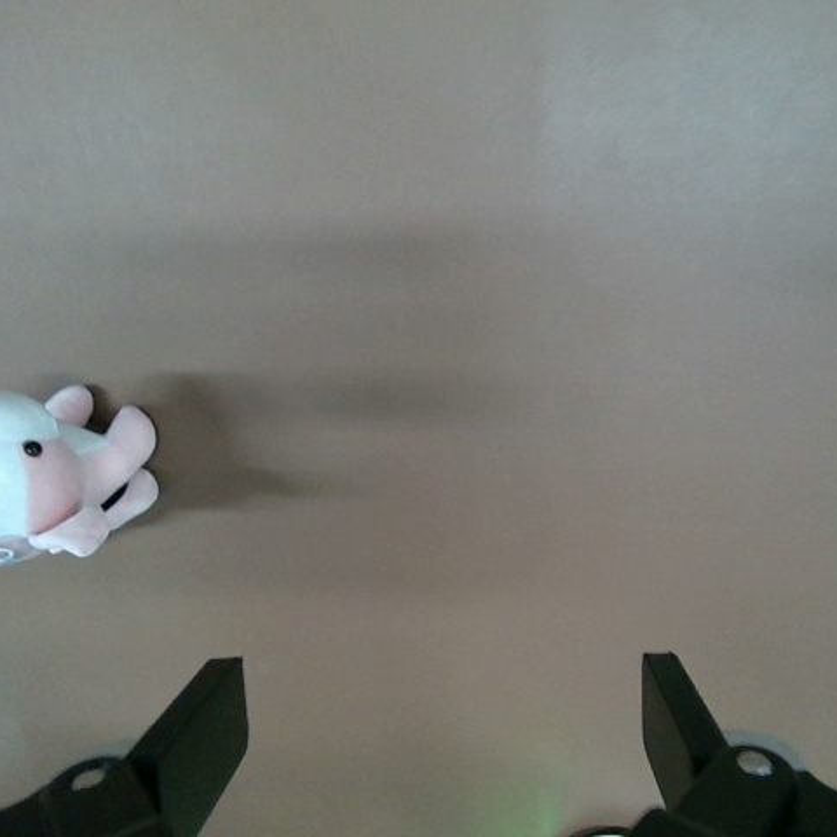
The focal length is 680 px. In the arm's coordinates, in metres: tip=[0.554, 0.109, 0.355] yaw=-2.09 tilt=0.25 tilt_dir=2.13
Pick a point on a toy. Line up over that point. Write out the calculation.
Toy: pixel (25, 483)
Going straight down, the gripper lands at: (526, 341)
Offset right in the picture ≈ -0.307 m
Offset up in the picture ≈ -0.063 m
Picture right, in the arm's axes = (cos(yaw), sin(yaw)) = (cos(-2.09), sin(-2.09)) = (-0.496, -0.868)
Picture up, in the arm's axes = (-sin(yaw), cos(yaw)) = (0.868, -0.496)
Move = offset right × picture right + offset up × picture up = -0.307 × (-0.496, -0.868) + (-0.063) × (0.868, -0.496) = (0.098, 0.298) m
New position = tip + move = (0.554, 0.109) + (0.098, 0.298) = (0.652, 0.407) m
Distance to move = √(0.098² + 0.298²) = 0.314 m
Lined up to begin with (within 0.02 m)? 0.314 ≥ 0.02, so no
